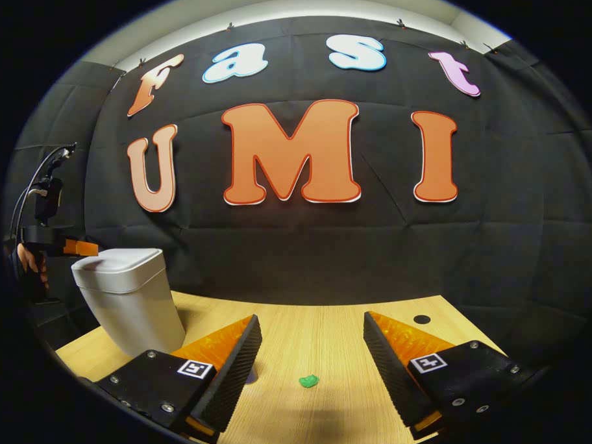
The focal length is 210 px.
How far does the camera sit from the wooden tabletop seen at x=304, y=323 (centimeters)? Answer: 54.4
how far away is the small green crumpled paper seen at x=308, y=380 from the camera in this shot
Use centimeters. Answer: 29.7
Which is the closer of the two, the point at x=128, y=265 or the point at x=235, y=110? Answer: point at x=128, y=265
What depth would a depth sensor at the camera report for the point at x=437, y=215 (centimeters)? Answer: 51.1
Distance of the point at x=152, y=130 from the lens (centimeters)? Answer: 56.3
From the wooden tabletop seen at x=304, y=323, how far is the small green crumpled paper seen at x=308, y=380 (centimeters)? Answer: 24.8
